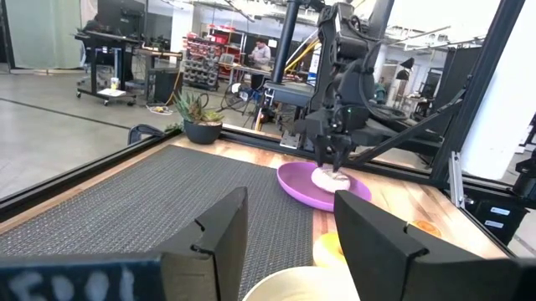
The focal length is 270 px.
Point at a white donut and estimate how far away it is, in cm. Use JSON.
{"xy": [332, 181], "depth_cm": 60.0}
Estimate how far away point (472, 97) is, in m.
0.678
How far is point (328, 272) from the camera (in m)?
0.313
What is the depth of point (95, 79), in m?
3.958
